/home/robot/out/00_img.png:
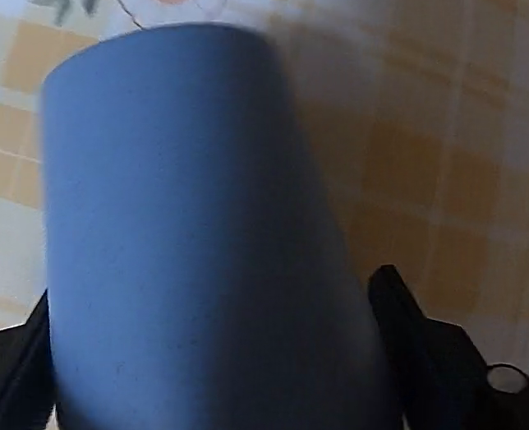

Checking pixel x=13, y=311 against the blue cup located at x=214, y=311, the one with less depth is the blue cup located at x=214, y=311.
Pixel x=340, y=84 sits 141 mm from the camera.
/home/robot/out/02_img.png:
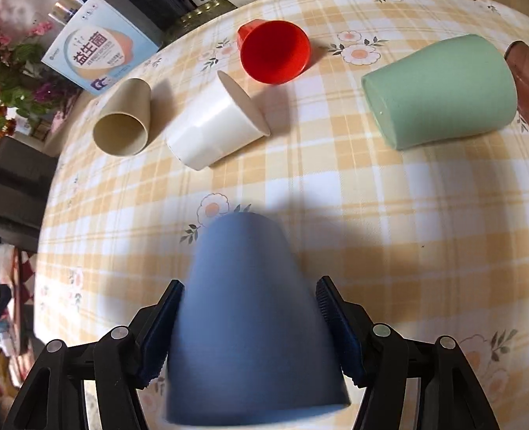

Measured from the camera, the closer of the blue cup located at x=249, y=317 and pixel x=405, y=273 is the blue cup located at x=249, y=317.
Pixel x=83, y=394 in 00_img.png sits 79 mm from the camera.
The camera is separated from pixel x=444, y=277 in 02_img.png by 117 mm.
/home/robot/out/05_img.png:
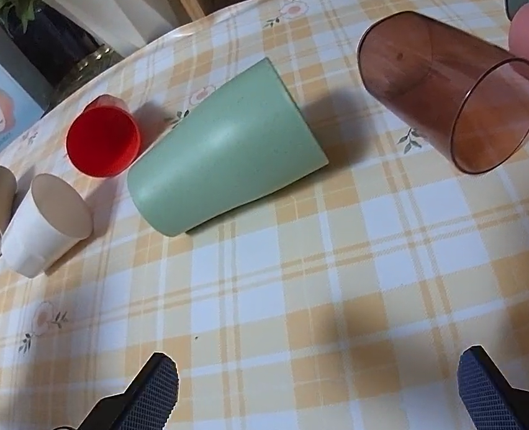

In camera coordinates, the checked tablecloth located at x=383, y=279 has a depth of 177 mm.
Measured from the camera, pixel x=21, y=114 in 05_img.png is 599 mm away.
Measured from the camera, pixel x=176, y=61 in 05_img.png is 407 mm away.
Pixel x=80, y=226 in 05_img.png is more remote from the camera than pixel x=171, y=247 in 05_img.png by 37 mm.
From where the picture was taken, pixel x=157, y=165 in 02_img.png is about 244 mm away.
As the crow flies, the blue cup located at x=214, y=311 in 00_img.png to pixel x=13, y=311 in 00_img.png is 74 mm.
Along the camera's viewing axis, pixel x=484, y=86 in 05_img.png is 174 mm out.
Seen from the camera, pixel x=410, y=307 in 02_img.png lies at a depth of 121 mm.
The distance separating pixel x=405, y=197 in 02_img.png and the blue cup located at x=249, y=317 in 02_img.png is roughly 127 mm.
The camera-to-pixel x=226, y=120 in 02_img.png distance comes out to 156 mm.
